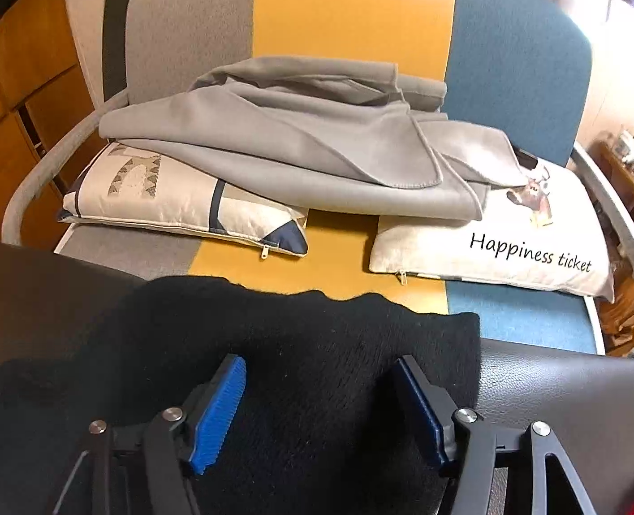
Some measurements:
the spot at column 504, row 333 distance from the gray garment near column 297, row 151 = 37.6 cm
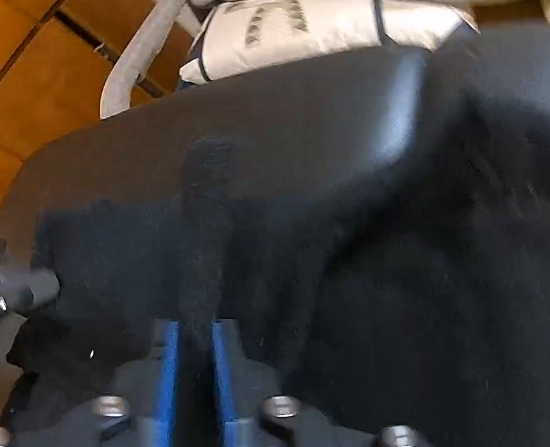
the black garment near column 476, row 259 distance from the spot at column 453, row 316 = 2.7 cm
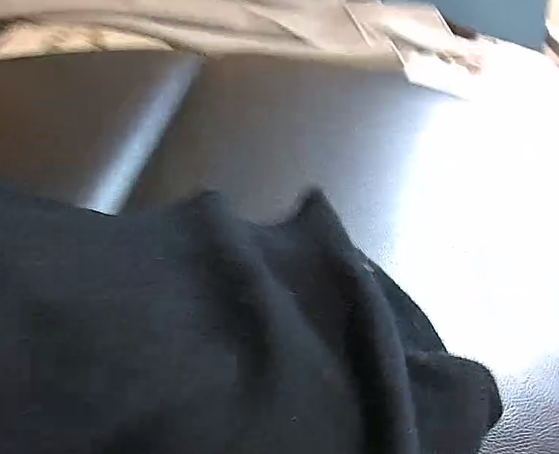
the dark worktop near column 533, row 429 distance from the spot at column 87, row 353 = 20.8 cm
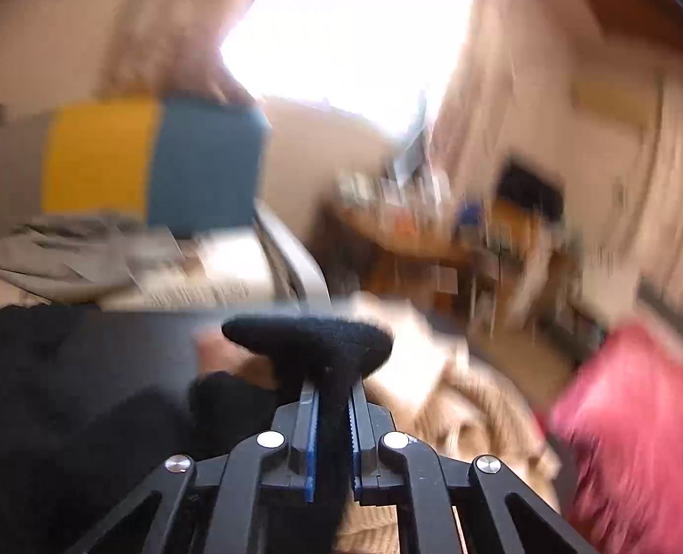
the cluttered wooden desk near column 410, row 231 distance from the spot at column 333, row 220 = 43.2 cm
